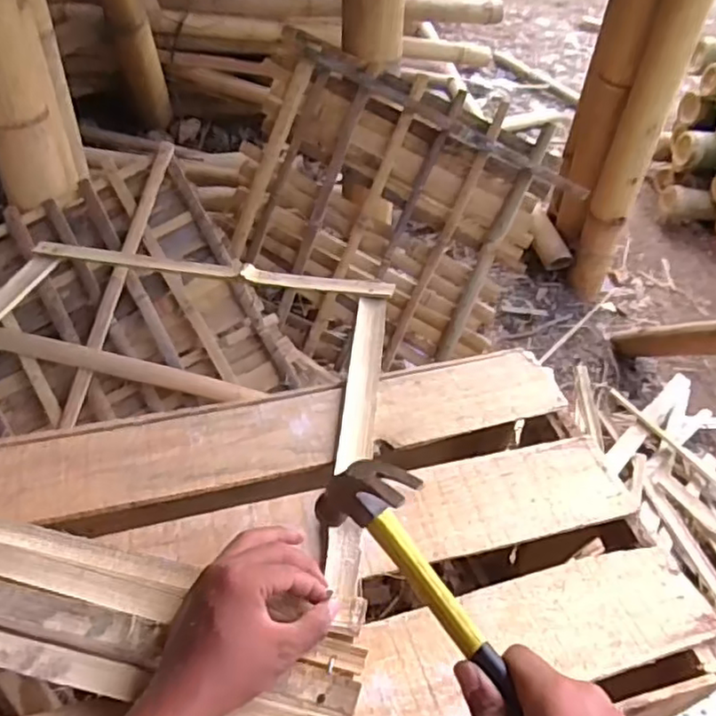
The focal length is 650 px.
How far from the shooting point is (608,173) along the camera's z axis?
1228 millimetres

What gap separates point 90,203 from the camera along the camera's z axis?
1006 millimetres

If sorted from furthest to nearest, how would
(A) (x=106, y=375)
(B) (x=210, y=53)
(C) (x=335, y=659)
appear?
(B) (x=210, y=53) > (A) (x=106, y=375) > (C) (x=335, y=659)

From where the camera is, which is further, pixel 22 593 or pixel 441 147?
pixel 441 147

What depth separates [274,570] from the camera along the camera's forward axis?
47.3cm

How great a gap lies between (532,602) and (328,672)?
183mm

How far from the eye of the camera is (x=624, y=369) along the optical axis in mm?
1260

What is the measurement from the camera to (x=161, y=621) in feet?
1.59

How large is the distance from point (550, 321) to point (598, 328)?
0.10 m

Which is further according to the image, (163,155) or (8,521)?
(163,155)

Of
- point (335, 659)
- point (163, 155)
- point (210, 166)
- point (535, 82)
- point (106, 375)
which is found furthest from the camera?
point (535, 82)

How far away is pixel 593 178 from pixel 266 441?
3.100 feet

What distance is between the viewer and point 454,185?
1058mm

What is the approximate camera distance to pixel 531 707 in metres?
0.33

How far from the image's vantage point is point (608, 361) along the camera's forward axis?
4.133 feet

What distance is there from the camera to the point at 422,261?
1111 mm

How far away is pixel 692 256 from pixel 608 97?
0.61 m

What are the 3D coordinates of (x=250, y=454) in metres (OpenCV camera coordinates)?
(-0.103, 0.092, 0.620)

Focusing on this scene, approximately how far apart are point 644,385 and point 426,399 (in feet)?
2.35

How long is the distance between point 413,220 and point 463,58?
80.6 cm

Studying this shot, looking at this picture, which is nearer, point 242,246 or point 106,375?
point 106,375

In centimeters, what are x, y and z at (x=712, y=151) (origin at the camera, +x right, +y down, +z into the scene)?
(87.1, -50.7, 160.0)

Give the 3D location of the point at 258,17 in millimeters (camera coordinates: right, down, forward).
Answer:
(-240, -827, 1583)
